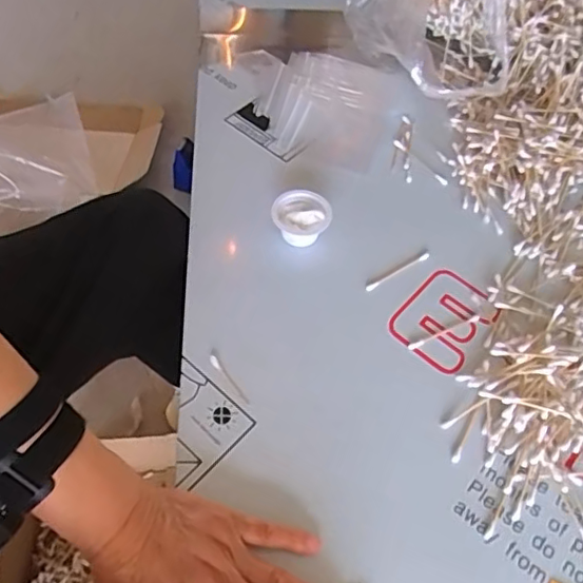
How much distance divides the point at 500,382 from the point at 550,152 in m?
0.26

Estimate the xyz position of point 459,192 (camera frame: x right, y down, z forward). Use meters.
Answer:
(0.170, -0.102, 0.603)

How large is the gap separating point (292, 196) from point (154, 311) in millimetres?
199

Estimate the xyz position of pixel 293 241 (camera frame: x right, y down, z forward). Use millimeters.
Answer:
(2, -47, 550)

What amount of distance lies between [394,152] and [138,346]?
0.34 meters

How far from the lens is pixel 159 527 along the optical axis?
1.257ft

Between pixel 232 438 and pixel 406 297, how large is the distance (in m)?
0.20

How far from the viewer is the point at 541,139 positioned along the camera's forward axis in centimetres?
59.4

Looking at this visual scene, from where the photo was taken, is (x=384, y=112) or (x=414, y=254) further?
(x=384, y=112)

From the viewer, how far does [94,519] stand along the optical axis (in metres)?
0.36

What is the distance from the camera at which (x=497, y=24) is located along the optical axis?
59.0 cm

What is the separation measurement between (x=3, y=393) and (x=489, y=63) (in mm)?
625

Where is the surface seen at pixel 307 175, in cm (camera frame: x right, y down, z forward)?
(1.6, -11.8, 59.5)

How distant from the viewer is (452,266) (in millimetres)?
552

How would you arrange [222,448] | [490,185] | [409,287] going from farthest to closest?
[490,185] → [409,287] → [222,448]

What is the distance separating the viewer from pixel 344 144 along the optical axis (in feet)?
2.05

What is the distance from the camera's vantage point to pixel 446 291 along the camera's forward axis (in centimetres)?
53.9

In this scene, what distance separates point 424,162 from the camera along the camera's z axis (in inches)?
24.75

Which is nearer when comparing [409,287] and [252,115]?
[409,287]

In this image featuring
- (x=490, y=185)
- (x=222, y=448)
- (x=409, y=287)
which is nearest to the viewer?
(x=222, y=448)

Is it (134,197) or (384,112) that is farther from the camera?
(384,112)

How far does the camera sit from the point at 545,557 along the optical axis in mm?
424

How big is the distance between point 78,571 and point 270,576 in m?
0.47
